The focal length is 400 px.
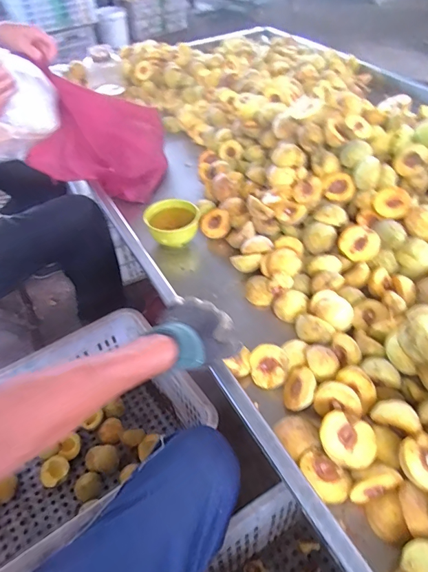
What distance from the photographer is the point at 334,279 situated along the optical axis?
672 millimetres

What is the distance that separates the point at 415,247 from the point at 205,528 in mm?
551

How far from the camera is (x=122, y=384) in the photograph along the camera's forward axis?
42.6 centimetres

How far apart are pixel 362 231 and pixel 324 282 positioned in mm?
122

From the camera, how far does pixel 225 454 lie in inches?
19.18

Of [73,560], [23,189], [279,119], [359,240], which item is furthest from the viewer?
[23,189]

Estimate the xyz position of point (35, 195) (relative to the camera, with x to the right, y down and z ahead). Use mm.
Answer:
(-463, -235, 1030)

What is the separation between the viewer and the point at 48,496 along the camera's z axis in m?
0.86

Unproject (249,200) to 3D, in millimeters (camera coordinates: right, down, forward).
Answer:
(69, -164, 768)

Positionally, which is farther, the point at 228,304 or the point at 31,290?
the point at 31,290

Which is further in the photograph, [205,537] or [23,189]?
[23,189]

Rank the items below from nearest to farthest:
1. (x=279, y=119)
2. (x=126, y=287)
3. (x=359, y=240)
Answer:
(x=359, y=240) < (x=279, y=119) < (x=126, y=287)

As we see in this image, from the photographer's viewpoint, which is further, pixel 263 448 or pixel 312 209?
pixel 312 209

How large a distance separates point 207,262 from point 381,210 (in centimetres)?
34.1

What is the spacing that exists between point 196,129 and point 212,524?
0.99m

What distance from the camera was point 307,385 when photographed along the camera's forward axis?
55.1 centimetres

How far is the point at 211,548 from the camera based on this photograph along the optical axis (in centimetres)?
44.7

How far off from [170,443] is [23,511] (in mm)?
555

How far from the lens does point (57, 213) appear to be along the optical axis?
89.8 cm

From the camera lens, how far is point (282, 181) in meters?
0.80

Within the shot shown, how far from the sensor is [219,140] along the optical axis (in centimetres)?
102.3

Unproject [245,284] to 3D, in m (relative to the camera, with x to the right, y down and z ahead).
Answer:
(0.060, -0.003, 0.740)

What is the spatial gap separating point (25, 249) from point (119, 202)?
239 mm
